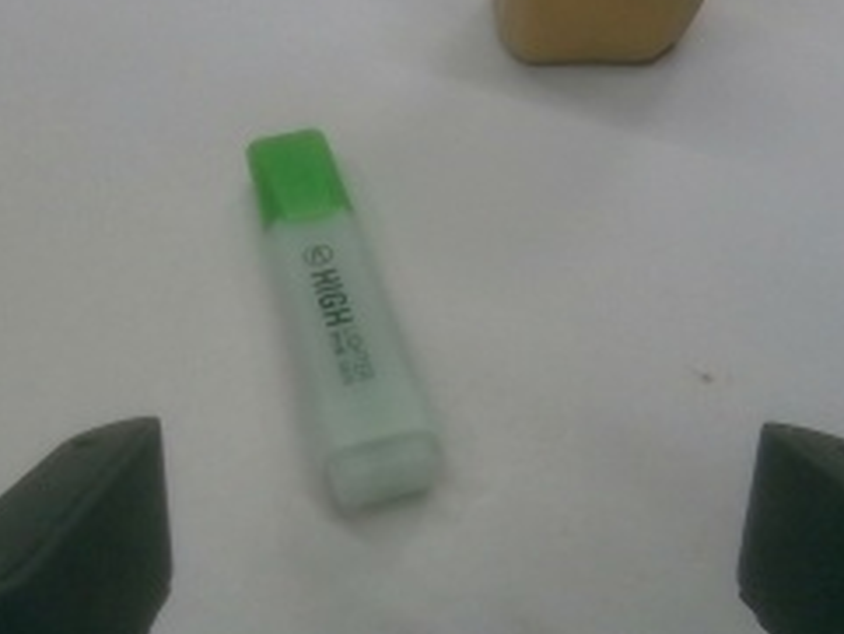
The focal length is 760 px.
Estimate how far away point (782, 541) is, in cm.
9.0
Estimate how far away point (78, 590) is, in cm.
7.3
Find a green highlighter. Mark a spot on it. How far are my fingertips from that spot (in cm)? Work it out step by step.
Where the fingertips would meet: pixel (444, 450), depth ≈ 11.2 cm
Green highlighter: pixel (344, 317), depth ≈ 17.4 cm
Ahead = object depth − fingertip depth = 17.4 − 11.2 = 6.2 cm
Right of the fingertips ≈ -1.8 cm
Down from the fingertips ≈ -2.7 cm
Total distance = √(ahead² + right² + down²) = √(6.2² + (-1.8)² + (-2.7)²) = 7.0 cm
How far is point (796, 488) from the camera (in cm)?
8.8
